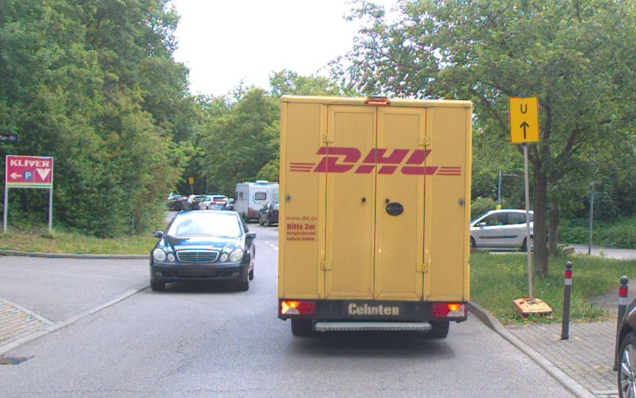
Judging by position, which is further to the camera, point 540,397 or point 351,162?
point 351,162

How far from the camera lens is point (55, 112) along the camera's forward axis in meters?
27.8

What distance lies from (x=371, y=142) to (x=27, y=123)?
19.5 metres

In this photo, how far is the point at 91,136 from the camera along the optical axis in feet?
94.2

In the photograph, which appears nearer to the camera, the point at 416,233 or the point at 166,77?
the point at 416,233

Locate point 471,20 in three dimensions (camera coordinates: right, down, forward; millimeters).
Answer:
(2741, -3034, 16877)

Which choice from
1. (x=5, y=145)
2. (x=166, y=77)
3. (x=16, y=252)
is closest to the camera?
(x=16, y=252)

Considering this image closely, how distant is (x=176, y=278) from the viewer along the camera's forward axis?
17.8 m

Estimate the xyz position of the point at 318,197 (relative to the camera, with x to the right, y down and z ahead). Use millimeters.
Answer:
(13, -17, 10155)

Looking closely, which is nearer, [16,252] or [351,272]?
[351,272]

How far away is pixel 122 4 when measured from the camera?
35.6 m

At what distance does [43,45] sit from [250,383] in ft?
71.4

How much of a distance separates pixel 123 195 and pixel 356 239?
68.5 ft

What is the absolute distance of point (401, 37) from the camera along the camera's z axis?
17.8m

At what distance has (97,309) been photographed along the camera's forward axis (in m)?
14.5

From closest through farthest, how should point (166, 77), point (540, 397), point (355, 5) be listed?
point (540, 397) → point (355, 5) → point (166, 77)

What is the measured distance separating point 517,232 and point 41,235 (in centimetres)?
1695

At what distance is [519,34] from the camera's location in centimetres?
1763

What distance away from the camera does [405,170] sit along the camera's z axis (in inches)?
396

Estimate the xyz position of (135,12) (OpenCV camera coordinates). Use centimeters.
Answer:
(-657, -643, 3557)

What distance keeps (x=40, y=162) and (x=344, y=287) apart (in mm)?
18338

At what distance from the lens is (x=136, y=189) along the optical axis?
3153 cm

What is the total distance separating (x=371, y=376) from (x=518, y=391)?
140 cm
